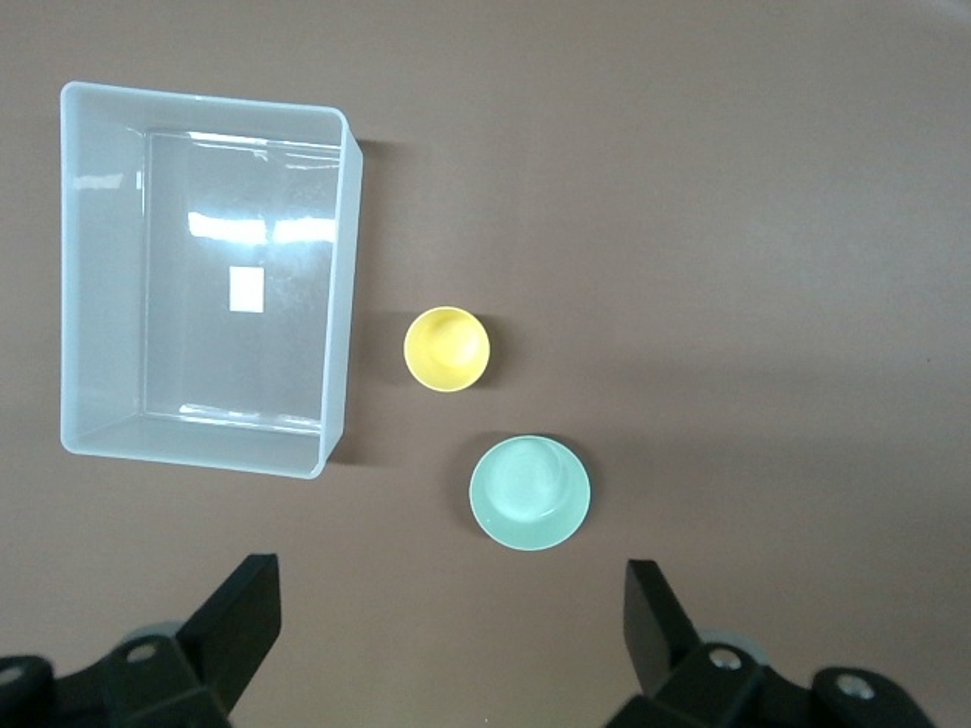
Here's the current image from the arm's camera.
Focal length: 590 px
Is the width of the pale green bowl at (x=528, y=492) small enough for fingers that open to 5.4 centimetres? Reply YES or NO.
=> NO
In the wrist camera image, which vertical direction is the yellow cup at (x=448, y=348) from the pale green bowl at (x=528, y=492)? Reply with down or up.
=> Up
